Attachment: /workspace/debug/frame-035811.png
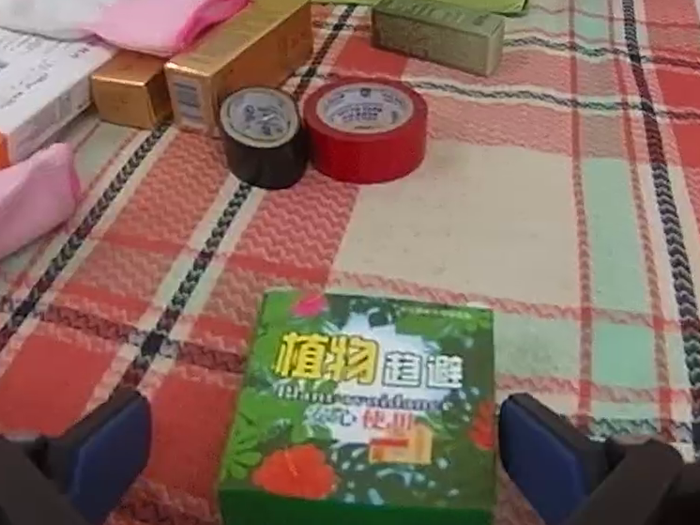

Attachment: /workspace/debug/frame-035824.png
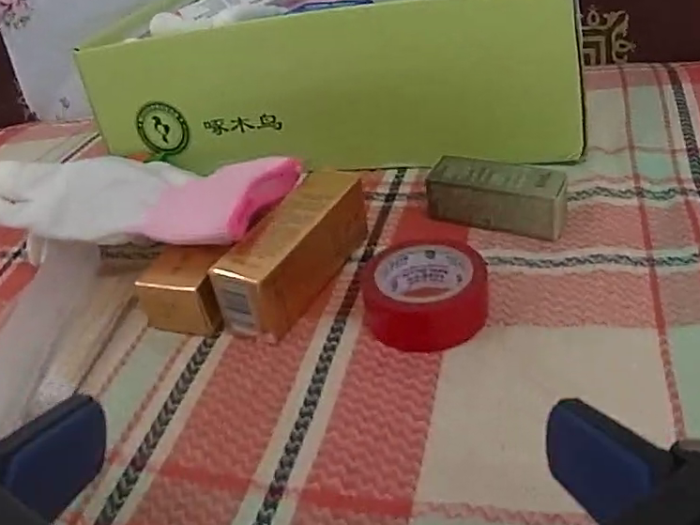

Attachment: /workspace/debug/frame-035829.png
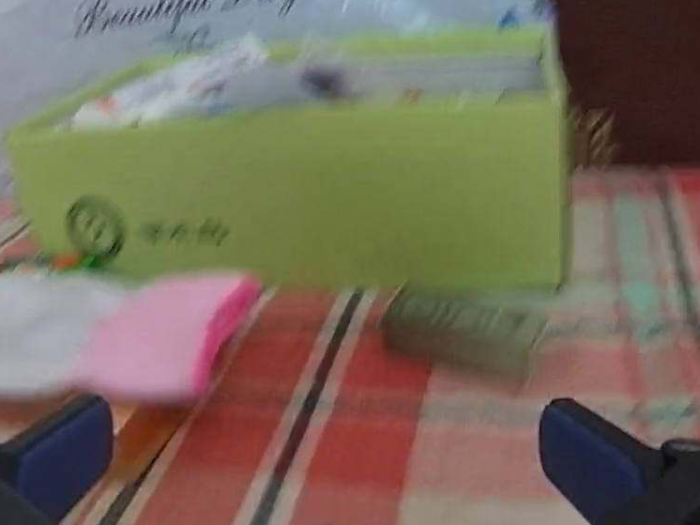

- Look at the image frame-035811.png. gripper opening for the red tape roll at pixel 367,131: 4 cm
